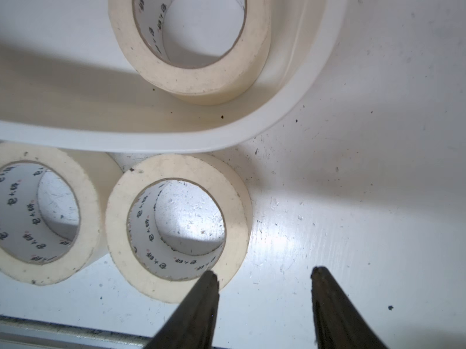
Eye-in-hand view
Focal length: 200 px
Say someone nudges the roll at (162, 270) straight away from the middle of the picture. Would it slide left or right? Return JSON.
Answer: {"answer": "left"}
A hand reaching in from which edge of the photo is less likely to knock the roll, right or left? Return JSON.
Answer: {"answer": "right"}
